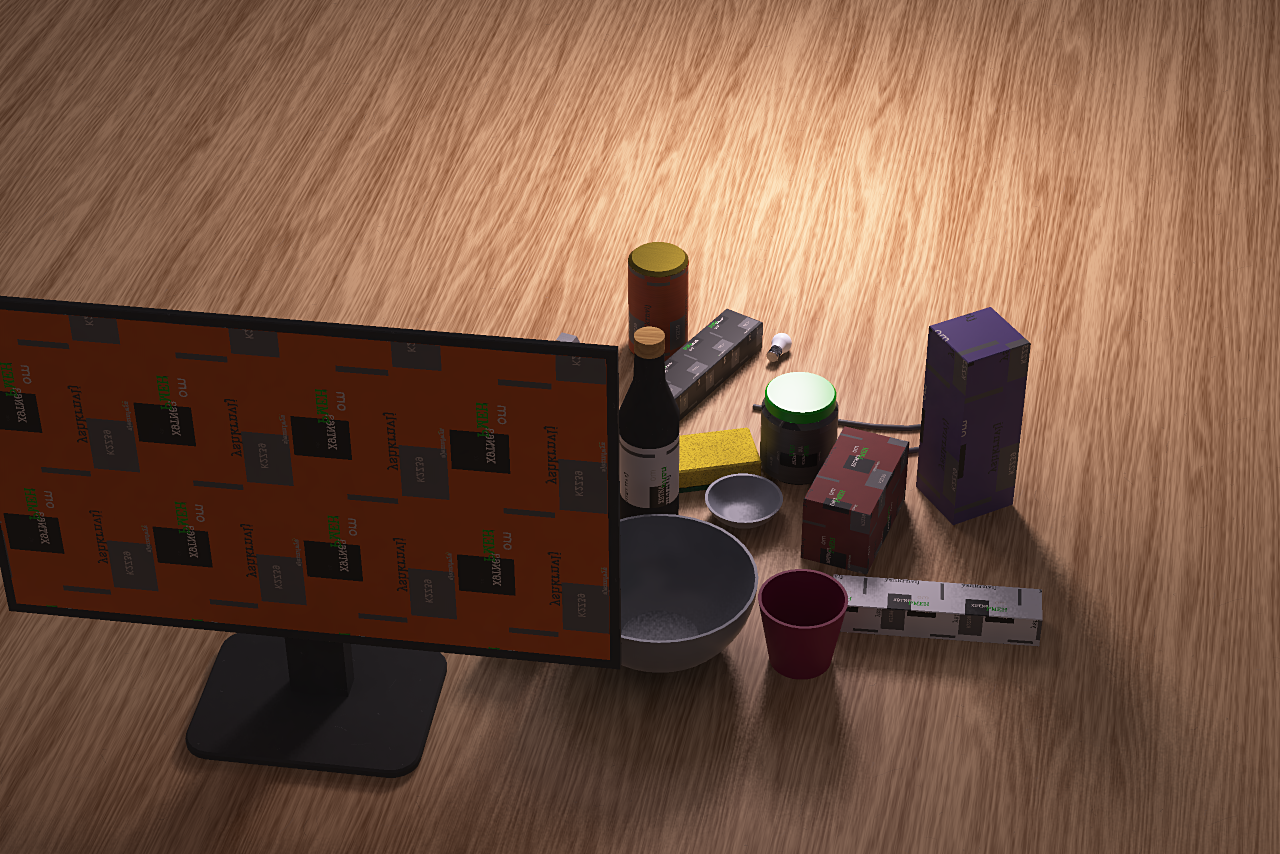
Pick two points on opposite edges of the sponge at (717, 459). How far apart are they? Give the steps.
Physical size ≈ 8.4 cm
Edges: (679, 464), (758, 454)
Size in the image = sqrt((758 - 679)^2 + (464 - 454)^2) = 80 px
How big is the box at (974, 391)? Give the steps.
Physical size ≈ 22.0 cm
Edges: (964, 520), (981, 310)
Size in the image = sqrt((981 - 964)^2 + (520 - 310)^2) = 211 px
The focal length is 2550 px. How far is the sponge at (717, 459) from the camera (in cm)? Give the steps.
Depth = focal length * physical size / size in the image = 2550 * 8.4 / 80 = 267.8 cm
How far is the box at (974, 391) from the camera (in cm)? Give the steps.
Depth = focal length * physical size / size in the image = 2550 * 22.0 / 211 = 265.9 cm
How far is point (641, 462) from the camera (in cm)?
252.5
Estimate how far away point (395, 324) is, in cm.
288.3
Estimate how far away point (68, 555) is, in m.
2.31
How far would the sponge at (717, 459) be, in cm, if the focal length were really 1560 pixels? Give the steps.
Depth = focal length * physical size / size in the image = 1560 * 8.4 / 80 = 163.8 cm
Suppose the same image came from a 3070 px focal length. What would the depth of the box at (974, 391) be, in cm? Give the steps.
Depth = focal length * physical size / size in the image = 3070 * 22.0 / 211 = 320.1 cm
